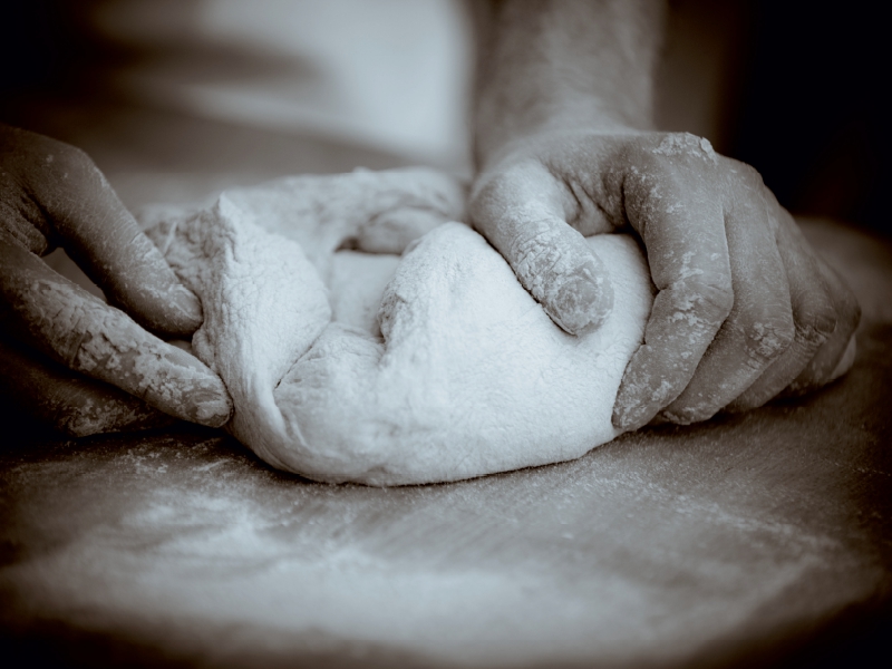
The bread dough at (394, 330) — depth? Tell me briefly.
Roughly 21.8 centimeters from the viewpoint.

